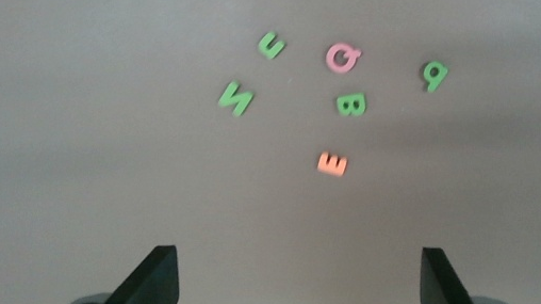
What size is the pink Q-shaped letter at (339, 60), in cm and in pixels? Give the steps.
Physical span: about 3.4 cm
Opposite edges: (335, 71), (348, 44)
Apparent span = sqrt((348 - 335)^2 + (71 - 44)^2) = 30 px
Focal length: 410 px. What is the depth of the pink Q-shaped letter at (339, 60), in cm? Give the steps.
Distance from the camera = focal length * physical span / apparent span = 410 * 3.4 / 30 = 46.5 cm
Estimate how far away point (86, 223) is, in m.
0.523
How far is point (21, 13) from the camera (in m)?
0.469
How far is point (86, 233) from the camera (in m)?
0.525
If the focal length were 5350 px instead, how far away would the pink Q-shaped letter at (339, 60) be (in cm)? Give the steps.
Distance from the camera = focal length * physical span / apparent span = 5350 * 3.4 / 30 = 606.3 cm
